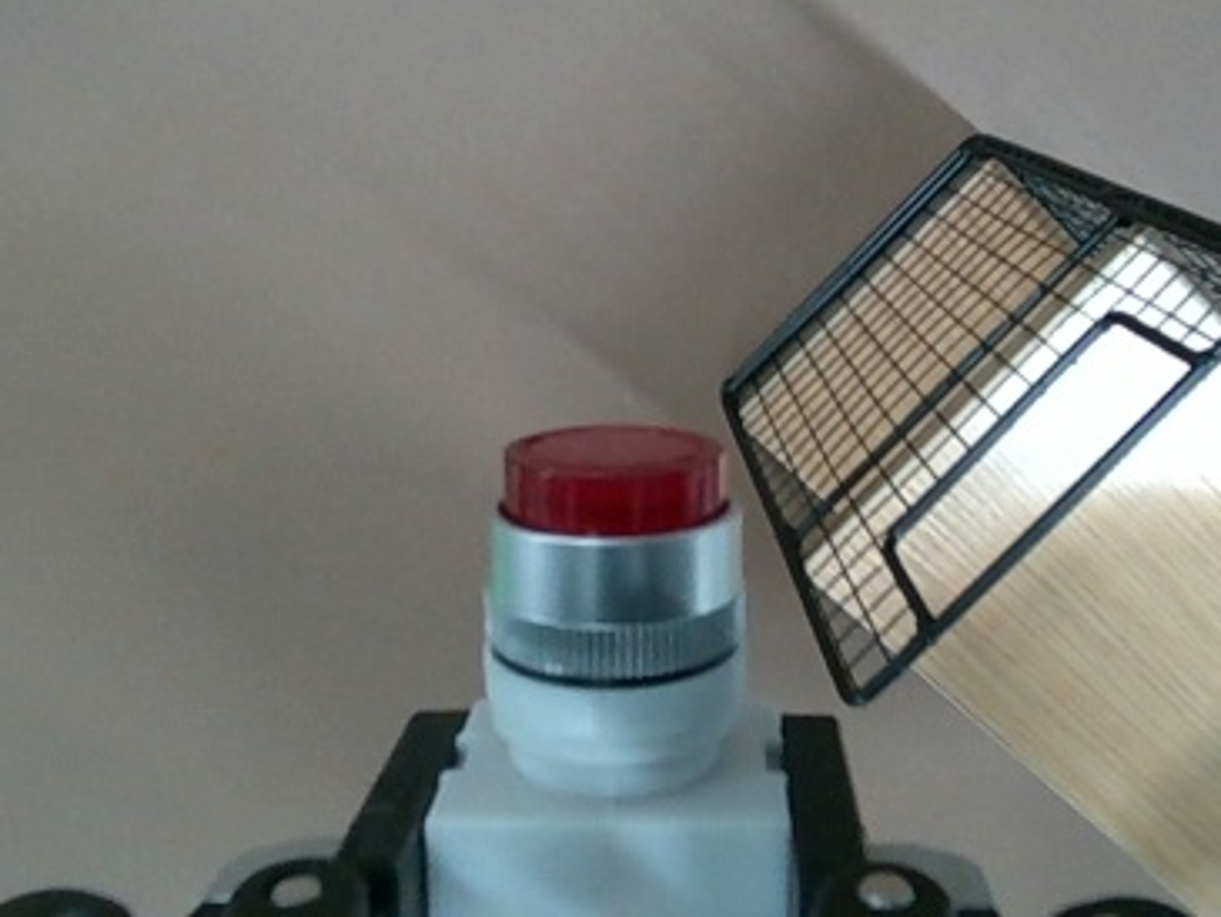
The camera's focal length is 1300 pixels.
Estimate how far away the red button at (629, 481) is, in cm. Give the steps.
Real size ≈ 2.2 cm
Opposite edges: (506, 481), (720, 481)
Apparent size = 720 - 506 = 214 px
Distance = focal length × real size / apparent size = 1300 × 2.2 / 214 = 13.4 cm
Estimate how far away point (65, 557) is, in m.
0.56
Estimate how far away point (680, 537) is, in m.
0.13
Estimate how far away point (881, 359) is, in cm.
46.7
